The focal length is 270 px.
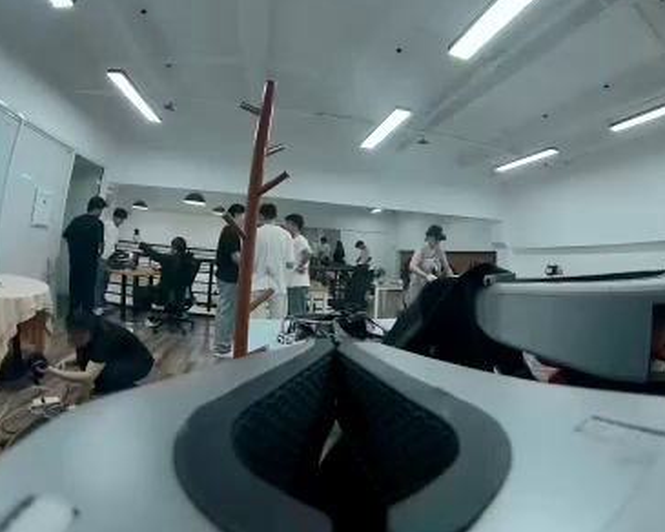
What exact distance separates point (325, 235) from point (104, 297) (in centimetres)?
429.0

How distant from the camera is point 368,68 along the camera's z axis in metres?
2.934

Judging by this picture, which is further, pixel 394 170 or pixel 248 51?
pixel 394 170

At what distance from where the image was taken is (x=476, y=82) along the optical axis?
2.803 metres

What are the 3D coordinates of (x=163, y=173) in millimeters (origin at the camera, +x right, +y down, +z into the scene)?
(-3013, -1519, 4225)

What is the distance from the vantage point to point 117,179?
401.7 centimetres

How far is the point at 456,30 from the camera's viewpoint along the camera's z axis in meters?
2.074

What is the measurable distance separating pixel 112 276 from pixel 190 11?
422.1cm

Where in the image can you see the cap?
[456, 312]

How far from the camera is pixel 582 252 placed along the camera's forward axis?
13.293 ft

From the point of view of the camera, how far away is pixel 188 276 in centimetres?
367.7

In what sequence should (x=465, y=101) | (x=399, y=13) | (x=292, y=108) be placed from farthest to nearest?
(x=292, y=108) → (x=465, y=101) → (x=399, y=13)

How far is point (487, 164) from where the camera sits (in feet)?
17.291

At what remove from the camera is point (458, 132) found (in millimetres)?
4080

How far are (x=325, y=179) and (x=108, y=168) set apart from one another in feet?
12.976

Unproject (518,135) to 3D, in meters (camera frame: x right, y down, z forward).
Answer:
(3.226, -2.119, 3.813)

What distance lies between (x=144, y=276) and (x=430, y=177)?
5418mm

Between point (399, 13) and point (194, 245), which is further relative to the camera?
point (194, 245)
